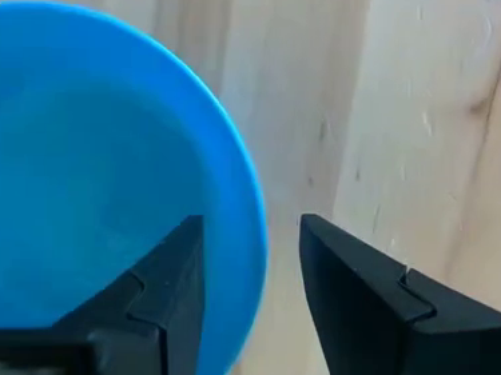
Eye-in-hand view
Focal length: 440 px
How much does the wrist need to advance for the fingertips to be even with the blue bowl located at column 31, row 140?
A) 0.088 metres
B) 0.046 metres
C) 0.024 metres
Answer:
B
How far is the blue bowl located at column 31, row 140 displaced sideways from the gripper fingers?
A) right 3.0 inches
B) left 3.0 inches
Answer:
B
